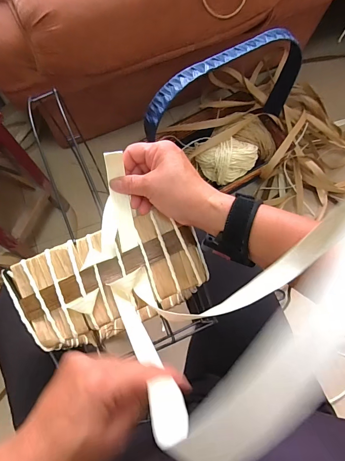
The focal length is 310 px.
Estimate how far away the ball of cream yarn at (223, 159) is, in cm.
89.4
